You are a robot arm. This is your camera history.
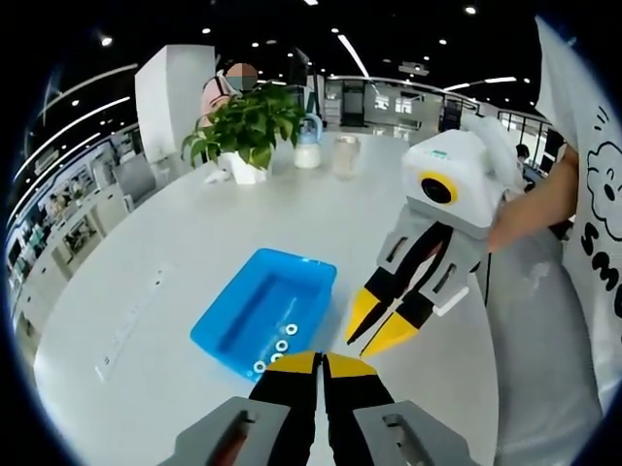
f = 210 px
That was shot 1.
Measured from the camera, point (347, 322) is 263 millimetres away.
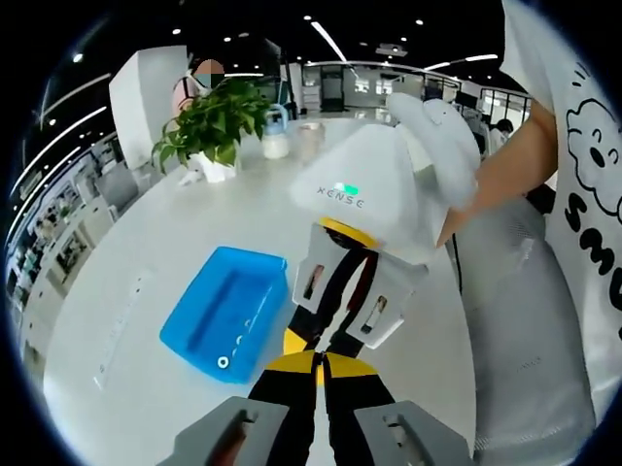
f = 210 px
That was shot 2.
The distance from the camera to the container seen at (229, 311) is 269 millimetres.
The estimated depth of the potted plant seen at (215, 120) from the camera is 408 millimetres.
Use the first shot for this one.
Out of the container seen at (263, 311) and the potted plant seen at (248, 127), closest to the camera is the container.
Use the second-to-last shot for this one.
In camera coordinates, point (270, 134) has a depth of 517 millimetres.
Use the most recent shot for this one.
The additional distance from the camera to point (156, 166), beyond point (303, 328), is 1462 millimetres.
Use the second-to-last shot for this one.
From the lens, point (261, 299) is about 290 millimetres away.
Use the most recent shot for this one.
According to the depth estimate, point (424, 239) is 82 millimetres from the camera.
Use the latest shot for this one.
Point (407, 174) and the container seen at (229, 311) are 286 millimetres apart.
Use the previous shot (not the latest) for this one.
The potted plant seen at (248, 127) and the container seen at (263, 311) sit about 484 millimetres from each other.
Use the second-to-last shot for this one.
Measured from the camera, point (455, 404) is 157 millimetres away.
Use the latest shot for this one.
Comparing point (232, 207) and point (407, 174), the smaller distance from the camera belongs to point (407, 174).
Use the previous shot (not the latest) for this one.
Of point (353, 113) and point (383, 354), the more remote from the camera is point (353, 113).
